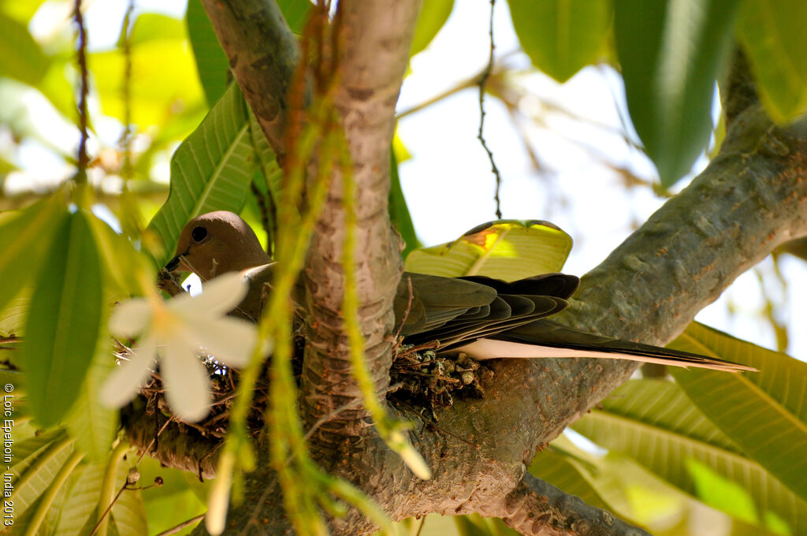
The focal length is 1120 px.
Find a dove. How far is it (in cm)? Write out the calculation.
Position in the image: (436, 303)
Edge pixels: (177, 247), (750, 368)
Span in the image = sqrt((750 - 177)**2 + (368 - 247)**2) = 586 px
Real span ~ 27.8 cm
Depth = focal length * real span / span in the image = 1120 * 27.8 / 586 = 53.1 cm
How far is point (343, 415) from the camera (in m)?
0.455
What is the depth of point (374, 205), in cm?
36.3
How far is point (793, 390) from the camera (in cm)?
57.7
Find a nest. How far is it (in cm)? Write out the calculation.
Position in the image: (406, 374)
Edge pixels: (144, 397), (490, 374)
Span in the image = sqrt((490 - 144)**2 + (397 - 374)**2) = 347 px
Real span ~ 16.2 cm
Depth = focal length * real span / span in the image = 1120 * 16.2 / 347 = 52.3 cm
